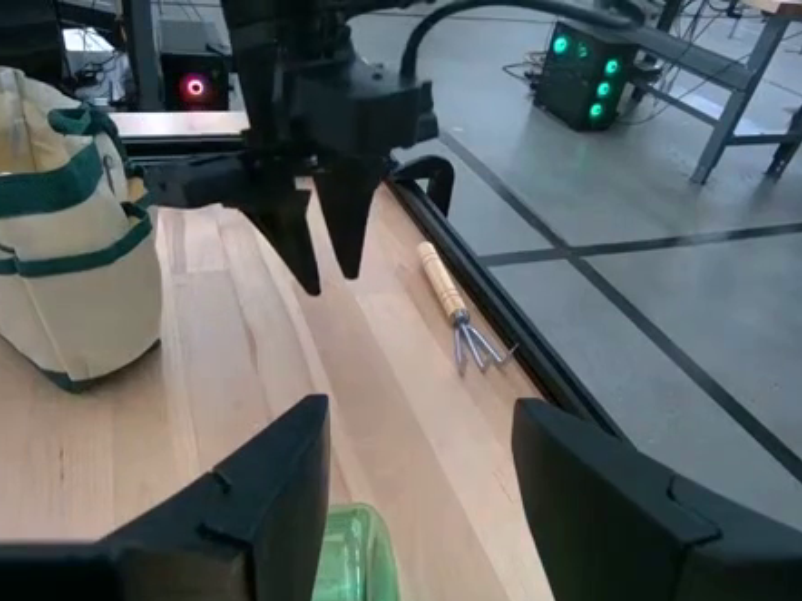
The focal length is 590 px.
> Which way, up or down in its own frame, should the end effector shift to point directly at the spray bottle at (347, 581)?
down
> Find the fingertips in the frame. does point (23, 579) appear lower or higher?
lower
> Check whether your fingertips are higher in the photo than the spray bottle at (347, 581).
yes
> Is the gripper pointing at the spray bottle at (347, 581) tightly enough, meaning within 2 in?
no
